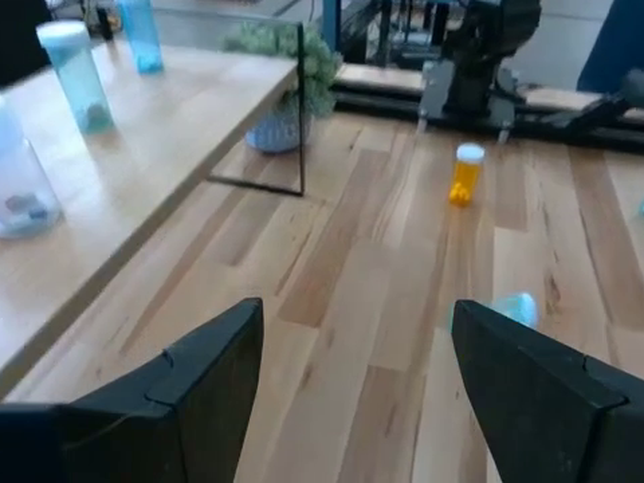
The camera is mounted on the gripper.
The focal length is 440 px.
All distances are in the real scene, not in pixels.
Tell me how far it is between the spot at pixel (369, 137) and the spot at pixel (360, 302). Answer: Straight line: 28.6 cm.
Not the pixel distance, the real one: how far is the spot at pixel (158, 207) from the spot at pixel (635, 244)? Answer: About 44.0 cm.
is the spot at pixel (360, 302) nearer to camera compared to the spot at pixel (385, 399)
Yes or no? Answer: no
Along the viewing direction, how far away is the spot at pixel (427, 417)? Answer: I'd say 29.2 cm.
